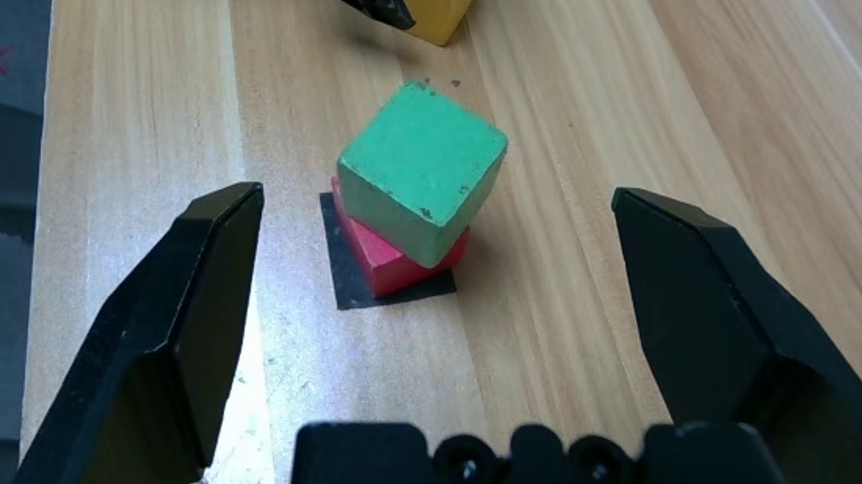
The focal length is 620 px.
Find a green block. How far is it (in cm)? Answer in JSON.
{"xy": [417, 176], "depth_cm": 19.0}
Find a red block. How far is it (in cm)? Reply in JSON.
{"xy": [389, 271], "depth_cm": 22.7}
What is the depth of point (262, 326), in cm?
24.6
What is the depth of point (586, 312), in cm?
24.9
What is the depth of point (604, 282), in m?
0.26
